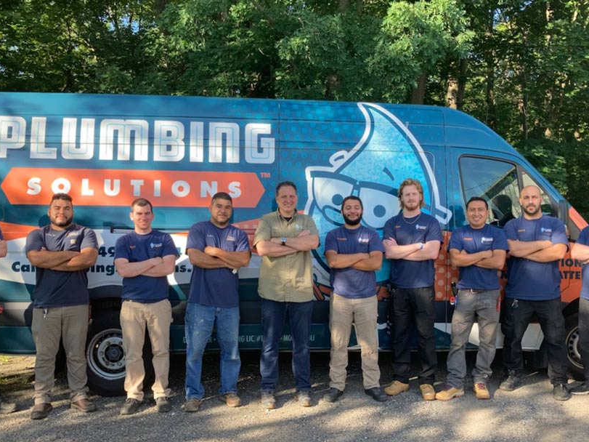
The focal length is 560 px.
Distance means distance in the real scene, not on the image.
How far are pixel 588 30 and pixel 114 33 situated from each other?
10.9 meters

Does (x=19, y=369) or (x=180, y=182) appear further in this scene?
(x=19, y=369)

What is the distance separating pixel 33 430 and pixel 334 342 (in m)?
2.59

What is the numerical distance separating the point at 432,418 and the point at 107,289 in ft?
10.3

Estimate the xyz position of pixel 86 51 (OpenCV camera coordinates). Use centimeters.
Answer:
(-508, -416, 1388)

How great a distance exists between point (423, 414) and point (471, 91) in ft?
46.4

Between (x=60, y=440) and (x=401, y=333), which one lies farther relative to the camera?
(x=401, y=333)

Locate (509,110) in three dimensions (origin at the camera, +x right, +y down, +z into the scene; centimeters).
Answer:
(615, -315, 1565)

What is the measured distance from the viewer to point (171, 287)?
5.34 meters

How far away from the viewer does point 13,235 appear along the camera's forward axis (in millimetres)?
5140

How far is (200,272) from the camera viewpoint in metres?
4.96

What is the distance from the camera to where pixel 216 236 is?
4930 mm

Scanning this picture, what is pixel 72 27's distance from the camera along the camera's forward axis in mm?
14491

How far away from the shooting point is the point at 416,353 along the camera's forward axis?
6540 mm

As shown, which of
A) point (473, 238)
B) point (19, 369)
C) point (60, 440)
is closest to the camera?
point (60, 440)

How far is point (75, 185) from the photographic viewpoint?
17.1ft

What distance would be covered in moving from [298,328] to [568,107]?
1202 cm

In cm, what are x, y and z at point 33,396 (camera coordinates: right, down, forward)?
(-243, 164, 530)

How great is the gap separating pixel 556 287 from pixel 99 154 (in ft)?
14.7

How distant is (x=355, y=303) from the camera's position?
5062 millimetres

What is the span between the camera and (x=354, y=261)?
16.3ft

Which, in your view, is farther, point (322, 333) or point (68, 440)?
point (322, 333)

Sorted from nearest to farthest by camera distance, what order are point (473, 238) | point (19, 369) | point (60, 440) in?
point (60, 440)
point (473, 238)
point (19, 369)
